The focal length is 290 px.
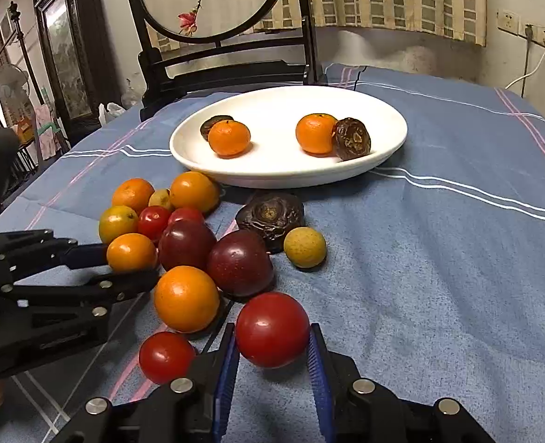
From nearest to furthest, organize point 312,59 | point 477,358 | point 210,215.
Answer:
point 477,358 < point 210,215 < point 312,59

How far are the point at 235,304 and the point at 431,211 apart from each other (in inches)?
6.41

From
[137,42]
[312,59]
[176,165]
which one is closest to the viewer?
[176,165]

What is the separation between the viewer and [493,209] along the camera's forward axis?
19.3 cm

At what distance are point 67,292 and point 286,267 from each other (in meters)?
0.133

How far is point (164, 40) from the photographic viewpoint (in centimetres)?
112.7

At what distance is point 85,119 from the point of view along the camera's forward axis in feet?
4.706

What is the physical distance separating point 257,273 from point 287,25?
39.65 inches

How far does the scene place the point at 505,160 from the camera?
24.7 cm

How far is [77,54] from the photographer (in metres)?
1.133

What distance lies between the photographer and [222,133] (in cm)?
27.9

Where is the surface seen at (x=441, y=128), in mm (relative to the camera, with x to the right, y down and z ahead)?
(219, -129, 317)

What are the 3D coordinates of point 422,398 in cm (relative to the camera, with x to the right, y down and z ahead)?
(7.2, 8.1, 10.4)

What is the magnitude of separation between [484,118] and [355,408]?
0.470 m

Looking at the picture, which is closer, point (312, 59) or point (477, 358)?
point (477, 358)

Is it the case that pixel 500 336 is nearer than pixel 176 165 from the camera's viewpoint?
Yes

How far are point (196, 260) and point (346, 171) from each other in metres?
0.129

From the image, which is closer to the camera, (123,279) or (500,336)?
(500,336)

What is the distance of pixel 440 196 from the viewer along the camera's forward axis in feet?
0.700

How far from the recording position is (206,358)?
91 millimetres

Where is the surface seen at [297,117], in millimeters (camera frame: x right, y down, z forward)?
(32, -137, 361)

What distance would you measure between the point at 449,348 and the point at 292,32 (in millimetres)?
1097

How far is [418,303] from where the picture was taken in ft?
0.470
